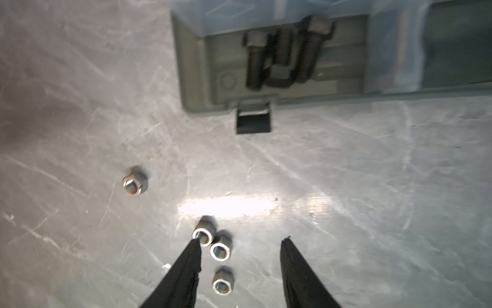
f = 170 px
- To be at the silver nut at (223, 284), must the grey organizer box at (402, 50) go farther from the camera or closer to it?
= farther
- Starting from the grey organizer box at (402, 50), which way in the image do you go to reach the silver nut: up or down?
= down
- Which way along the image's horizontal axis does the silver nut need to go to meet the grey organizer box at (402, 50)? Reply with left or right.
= right
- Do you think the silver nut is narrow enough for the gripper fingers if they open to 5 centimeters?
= yes
